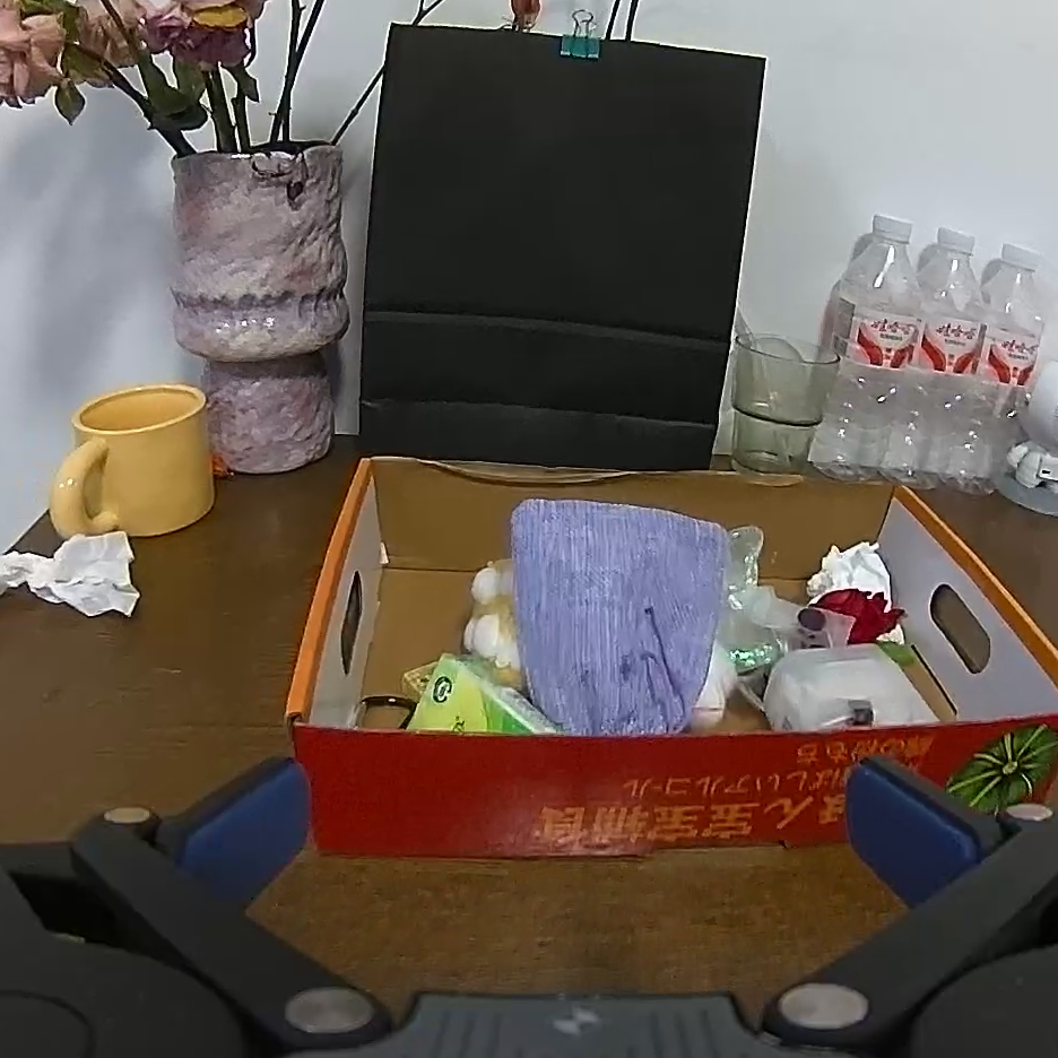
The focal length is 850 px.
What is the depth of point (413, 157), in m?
0.505
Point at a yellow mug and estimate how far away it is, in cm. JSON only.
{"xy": [140, 465], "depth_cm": 48.5}
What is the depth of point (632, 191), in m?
0.522
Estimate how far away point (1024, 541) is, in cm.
63.6
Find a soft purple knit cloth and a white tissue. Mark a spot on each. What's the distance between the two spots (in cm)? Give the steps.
Soft purple knit cloth: pixel (617, 591), depth ~ 34.3 cm
White tissue: pixel (89, 571), depth ~ 43.9 cm
Difference in the image plane ~ 30.3 cm
Depth difference = 43.9 - 34.3 = 9.6 cm
Distance = sqrt(difference in the image plane**2 + depth difference**2) = sqrt(30.3**2 + 9.6**2) = 31.8 cm
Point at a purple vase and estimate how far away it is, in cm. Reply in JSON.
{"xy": [259, 234], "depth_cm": 50.8}
